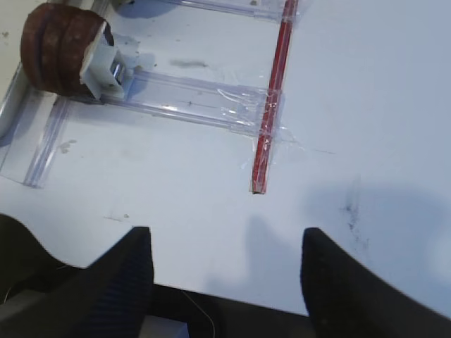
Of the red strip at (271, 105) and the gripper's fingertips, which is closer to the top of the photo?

The red strip at (271, 105) is nearer the top of the photo than the gripper's fingertips.

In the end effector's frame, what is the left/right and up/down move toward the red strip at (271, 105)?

You'd go 37 millimetres right and 12 millimetres up.

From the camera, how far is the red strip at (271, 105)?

It's about 280 millimetres away.

